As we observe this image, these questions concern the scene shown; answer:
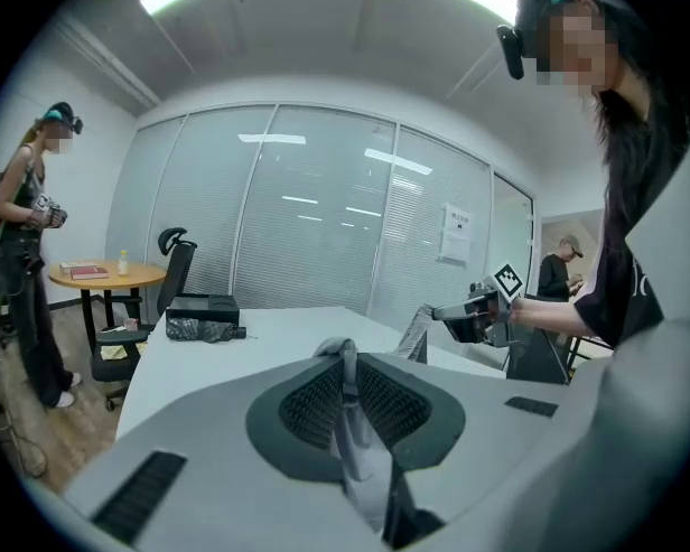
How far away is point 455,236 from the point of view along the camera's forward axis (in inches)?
50.00

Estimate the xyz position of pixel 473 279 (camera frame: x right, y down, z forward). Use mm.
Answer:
(1168, 36, 1326)

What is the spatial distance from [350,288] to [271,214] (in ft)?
2.62

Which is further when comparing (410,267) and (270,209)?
(410,267)

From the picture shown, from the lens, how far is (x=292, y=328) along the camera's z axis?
67.5 cm

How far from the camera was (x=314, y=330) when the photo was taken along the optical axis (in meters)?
0.69

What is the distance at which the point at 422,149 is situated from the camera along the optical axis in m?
1.18

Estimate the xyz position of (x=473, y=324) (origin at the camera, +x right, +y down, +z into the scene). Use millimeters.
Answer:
(261, 100, 291)

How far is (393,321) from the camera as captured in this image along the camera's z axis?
1.30 m

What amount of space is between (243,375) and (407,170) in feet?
5.16

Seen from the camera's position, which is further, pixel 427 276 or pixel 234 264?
pixel 427 276

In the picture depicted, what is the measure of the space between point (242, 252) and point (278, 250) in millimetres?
287

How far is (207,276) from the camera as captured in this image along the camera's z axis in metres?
1.14

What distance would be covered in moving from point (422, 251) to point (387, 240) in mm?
313

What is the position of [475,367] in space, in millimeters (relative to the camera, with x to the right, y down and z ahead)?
(503, 359, 514)

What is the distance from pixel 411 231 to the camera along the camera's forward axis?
4.062 ft

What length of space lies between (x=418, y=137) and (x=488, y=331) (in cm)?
165.5

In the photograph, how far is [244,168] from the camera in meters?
1.08

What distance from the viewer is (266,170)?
1.10 metres

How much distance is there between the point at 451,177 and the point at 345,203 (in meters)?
1.00

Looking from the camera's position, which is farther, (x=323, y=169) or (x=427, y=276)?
(x=427, y=276)
